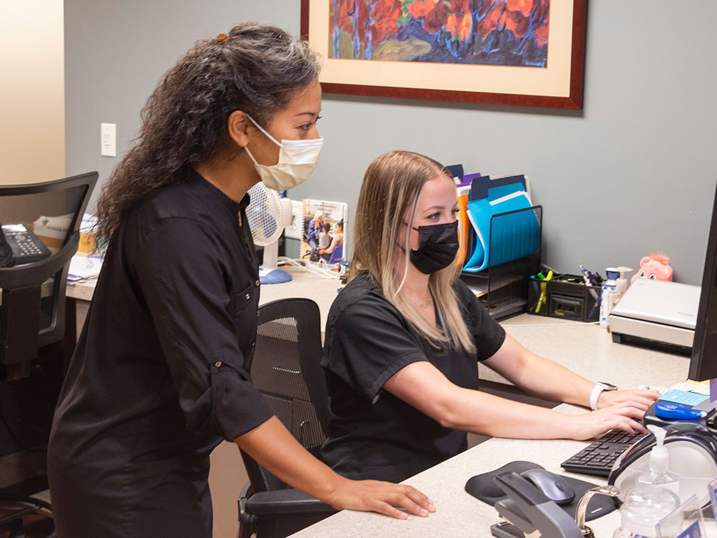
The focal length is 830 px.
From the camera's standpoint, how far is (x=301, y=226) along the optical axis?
301 cm

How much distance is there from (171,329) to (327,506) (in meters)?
0.46

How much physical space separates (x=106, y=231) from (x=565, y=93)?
1.55 meters

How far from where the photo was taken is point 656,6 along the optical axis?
2.26 metres

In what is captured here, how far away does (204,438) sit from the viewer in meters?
1.36

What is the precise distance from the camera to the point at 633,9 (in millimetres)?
2292

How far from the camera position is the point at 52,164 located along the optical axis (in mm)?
5048

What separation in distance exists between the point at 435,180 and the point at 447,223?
9cm

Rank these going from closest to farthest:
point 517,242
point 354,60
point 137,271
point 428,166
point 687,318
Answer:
point 137,271 < point 428,166 < point 687,318 < point 517,242 < point 354,60

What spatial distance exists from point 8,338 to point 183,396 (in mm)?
1357

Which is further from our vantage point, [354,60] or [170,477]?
[354,60]

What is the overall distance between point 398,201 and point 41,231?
1.25m

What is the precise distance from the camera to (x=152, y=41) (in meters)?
3.31

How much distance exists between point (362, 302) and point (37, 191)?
122 centimetres

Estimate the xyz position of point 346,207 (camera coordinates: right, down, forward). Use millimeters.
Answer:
(-42, -216, 2934)

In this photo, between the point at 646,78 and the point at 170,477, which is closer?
the point at 170,477

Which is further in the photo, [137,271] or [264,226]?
[264,226]

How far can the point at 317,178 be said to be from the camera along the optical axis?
3013mm

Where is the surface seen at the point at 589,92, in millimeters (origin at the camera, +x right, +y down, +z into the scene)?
(669, -512, 2398)

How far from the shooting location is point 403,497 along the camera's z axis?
4.11 feet

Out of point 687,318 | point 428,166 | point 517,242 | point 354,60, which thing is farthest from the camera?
point 354,60

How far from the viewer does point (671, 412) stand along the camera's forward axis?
148 cm

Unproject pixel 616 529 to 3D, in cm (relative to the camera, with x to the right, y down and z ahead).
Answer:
(35, 35, 112)
